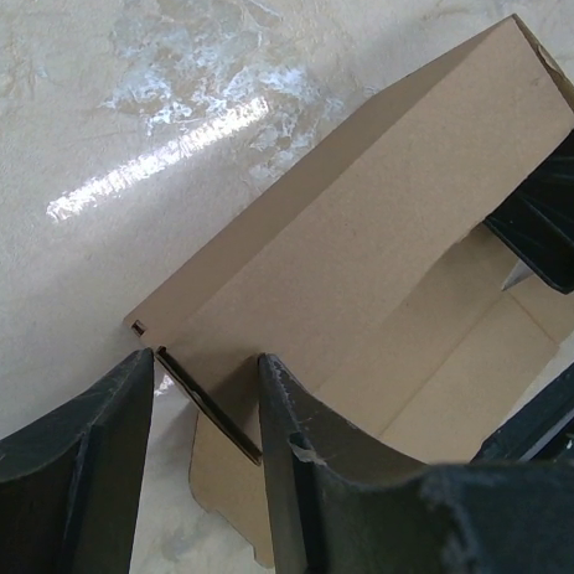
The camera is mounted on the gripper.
> To get my fingers lined up with the plain brown cardboard paper box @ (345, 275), which way and how far do I move sideways? (Unit: cm) Round it.
Right by 5 cm.
